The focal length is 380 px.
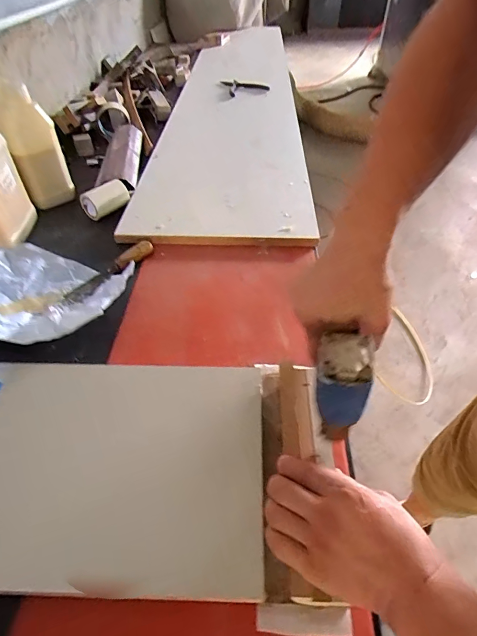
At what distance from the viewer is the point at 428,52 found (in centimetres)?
29.7

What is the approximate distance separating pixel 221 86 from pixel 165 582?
1.508 m

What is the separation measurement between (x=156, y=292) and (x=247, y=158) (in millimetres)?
676

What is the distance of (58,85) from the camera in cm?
113.3

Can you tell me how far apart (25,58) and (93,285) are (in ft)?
2.455

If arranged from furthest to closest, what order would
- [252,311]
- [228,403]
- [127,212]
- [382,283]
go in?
[127,212], [252,311], [228,403], [382,283]

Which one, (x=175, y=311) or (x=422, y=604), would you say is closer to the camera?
(x=422, y=604)

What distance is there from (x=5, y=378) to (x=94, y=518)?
221 mm

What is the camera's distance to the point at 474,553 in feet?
3.480

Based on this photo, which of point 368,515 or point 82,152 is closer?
point 368,515

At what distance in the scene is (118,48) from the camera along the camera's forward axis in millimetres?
1788

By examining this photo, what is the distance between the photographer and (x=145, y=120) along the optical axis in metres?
1.199

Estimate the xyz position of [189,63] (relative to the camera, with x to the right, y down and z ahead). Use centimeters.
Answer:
(-22.8, -118.0, 178.2)

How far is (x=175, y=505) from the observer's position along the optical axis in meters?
0.391

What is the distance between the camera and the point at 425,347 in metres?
1.487

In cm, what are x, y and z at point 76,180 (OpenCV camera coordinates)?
(-36.8, -31.3, 87.6)

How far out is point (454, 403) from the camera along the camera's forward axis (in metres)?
1.350

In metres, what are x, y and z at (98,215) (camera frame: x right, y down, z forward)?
(-0.282, -0.206, 0.773)

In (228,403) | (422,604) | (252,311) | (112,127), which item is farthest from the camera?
(112,127)

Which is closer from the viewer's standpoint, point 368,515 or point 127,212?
point 368,515

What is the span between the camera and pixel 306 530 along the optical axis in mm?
308

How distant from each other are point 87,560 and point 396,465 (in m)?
1.044

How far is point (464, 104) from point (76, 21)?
1.377m
